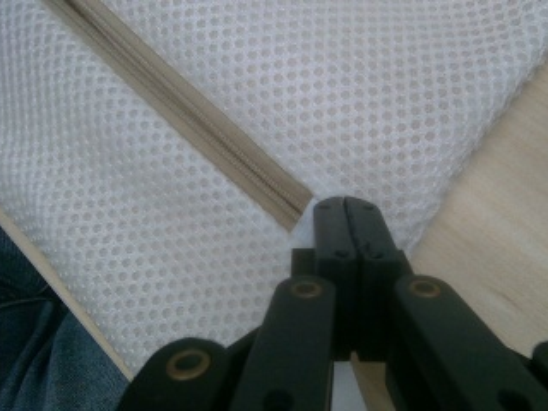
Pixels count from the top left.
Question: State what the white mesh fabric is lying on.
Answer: The white mesh fabric is lying on a pale wooden surface.

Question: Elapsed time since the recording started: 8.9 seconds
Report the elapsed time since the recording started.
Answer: The elapsed time is 8.9 seconds.

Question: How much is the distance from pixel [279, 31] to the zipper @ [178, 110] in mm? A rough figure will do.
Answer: ~44 mm.

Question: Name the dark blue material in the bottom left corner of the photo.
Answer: Denim fabric

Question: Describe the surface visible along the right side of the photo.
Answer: It is a light, wood-grained surface.

